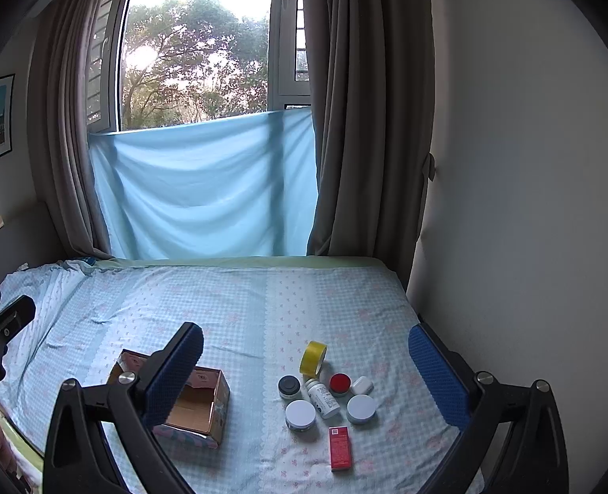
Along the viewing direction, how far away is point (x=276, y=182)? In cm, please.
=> 111.0
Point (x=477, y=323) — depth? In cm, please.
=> 60.4
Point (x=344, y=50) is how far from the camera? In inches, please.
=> 24.8
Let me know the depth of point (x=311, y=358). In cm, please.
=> 54.3
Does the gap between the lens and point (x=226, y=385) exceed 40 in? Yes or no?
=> No.
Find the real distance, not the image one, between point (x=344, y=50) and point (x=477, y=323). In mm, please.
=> 1012
